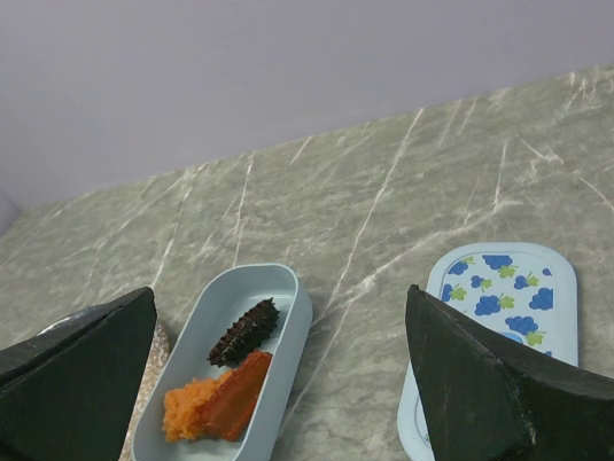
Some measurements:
Query: Depth to the spot at (214, 274), please.
A) 0.242 m
B) 0.492 m
C) 0.701 m
D) 0.345 m
Result: B) 0.492 m
Query: Give me the range from the camera to the spot at (357, 267).
A) 0.915 m
B) 0.189 m
C) 0.416 m
D) 2.011 m
Result: C) 0.416 m
Query: From the camera's point of view, is the spot at (183, 244) or the spot at (147, 193) farther away?
A) the spot at (147, 193)
B) the spot at (183, 244)
Result: A) the spot at (147, 193)
Query: Could you estimate how far the spot at (522, 428) is from the camera?
A) 0.323 m
B) 0.072 m
C) 0.153 m
D) 0.034 m
Result: B) 0.072 m
